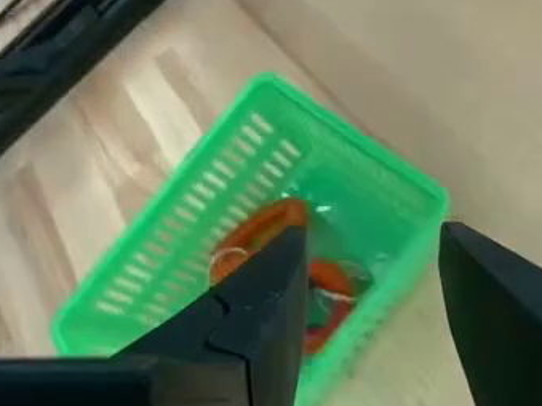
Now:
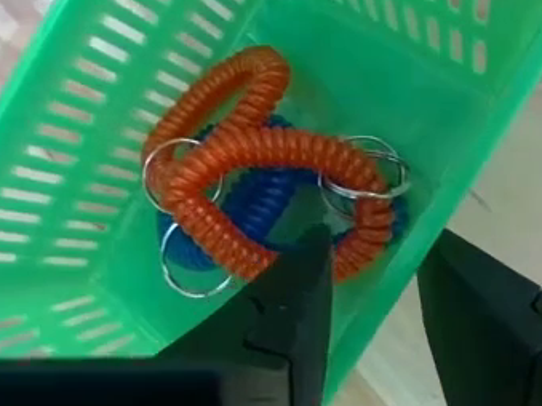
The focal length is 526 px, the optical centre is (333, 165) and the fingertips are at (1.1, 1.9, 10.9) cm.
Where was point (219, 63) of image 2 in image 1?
[269, 204]
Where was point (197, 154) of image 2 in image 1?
[243, 259]
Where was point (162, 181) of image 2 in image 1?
[218, 273]
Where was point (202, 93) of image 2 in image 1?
[254, 222]
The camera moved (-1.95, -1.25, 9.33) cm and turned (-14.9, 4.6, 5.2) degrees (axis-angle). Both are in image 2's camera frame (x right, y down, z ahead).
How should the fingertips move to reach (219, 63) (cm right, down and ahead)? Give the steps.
Same point in image 1: (269, 204)
Lens distortion: small
With the camera's turn undone = (269, 204) rotated by (14.9, -4.6, -5.2) degrees = (222, 74)
Shift in y = 74 − 63 = 11 px
Pixels from centre = 74 − 165 = -91 px
Depth = (focal length × move down − pixels from centre × move ahead) / shift = (526 × (-1.25) − (-91) × 9.33) / 11 = (-657.5 − (-849.03)) / 11 = 191.53 / 11 = 17.4 cm
Right of the camera = (x − centre x) × depth / focal length = (219 − 333) × 17.4 / 526 = -3.8 cm
Down from the camera = (y − centre y) × depth / focal length = (63 − 165) × 17.4 / 526 = -3.4 cm
From the fingertips = (right, down, depth) − fingertips = (-3.8, -3.4, 17.4) − (1.1, 1.9, 10.9) = (-4.9, -5.3, 6.5) cm
Is that point where the fingertips would close? no
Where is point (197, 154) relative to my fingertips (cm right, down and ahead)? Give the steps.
Same point in image 1: (243, 259)
Lens distortion: small
With the camera's turn undone = (243, 259) rotated by (14.9, -4.6, -5.2) degrees = (203, 131)
Shift in y = 131 − 154 = -23 px
Pixels from centre = 131 − 165 = -34 px
Depth = (focal length × move down − pixels from centre × move ahead) / shift = (526 × (-1.25) − (-34) × 9.33) / (-23) = (-657.5 − (-317.22)) / (-23) = -340.28 / (-23) = 14.8 cm
Right of the camera = (x − centre x) × depth / focal length = (197 − 333) × 14.8 / 526 = -3.8 cm
Down from the camera = (y − centre y) × depth / focal length = (154 − 165) × 14.8 / 526 = -0.3 cm
From the fingertips = (right, down, depth) − fingertips = (-3.8, -0.3, 14.8) − (1.1, 1.9, 10.9) = (-4.9, -2.2, 3.9) cm
Is that point where the fingertips would close? no
